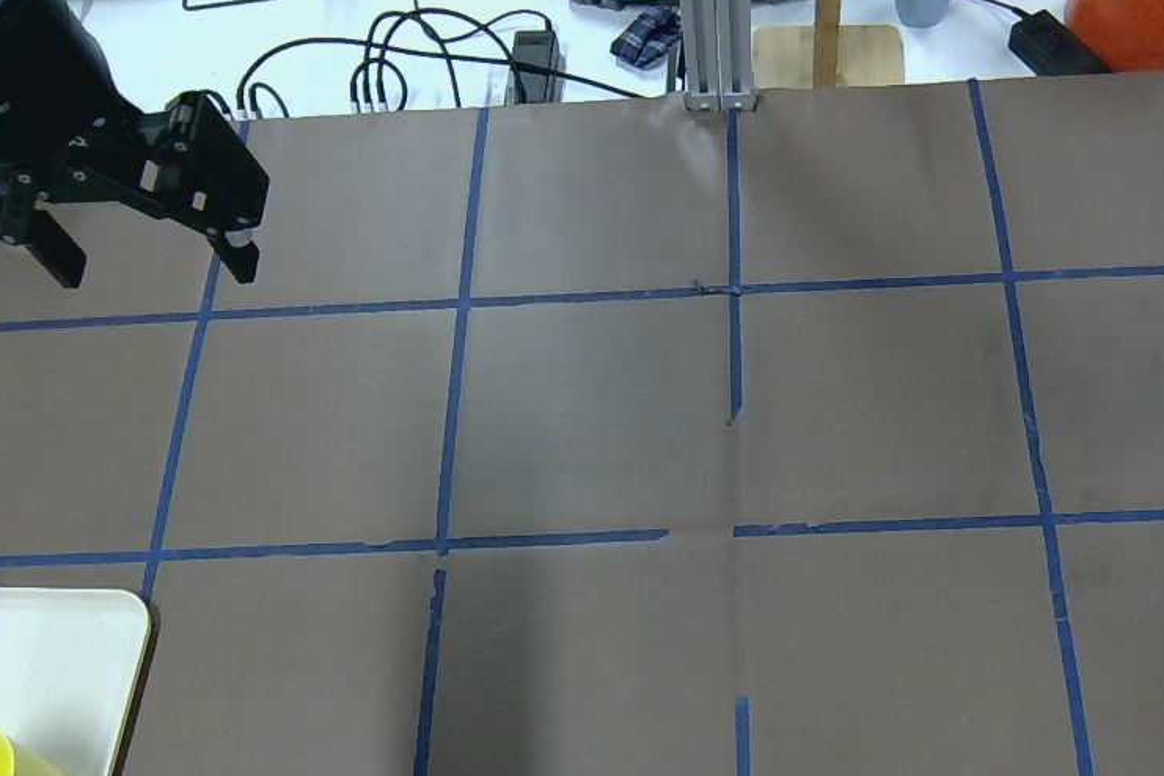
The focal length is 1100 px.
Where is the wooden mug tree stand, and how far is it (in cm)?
(831, 52), 114.3 cm
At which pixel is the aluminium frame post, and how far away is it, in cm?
(717, 19), 97.3 cm
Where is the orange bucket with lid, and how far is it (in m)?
(1134, 29), 1.100 m
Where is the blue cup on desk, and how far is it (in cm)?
(918, 5), 118.0 cm
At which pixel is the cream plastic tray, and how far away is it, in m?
(54, 669), 0.865 m
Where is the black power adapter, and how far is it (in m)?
(536, 74), 1.176 m
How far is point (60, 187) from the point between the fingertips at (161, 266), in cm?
7.4
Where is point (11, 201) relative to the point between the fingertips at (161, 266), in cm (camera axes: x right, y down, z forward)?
-3.2, -1.1, -6.9
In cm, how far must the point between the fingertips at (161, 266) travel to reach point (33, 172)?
8.9
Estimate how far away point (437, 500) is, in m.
0.91
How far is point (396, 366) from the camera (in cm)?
97.3
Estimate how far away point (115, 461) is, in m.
0.95
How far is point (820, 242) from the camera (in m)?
1.00
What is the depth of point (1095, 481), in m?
0.89
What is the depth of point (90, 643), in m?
0.87
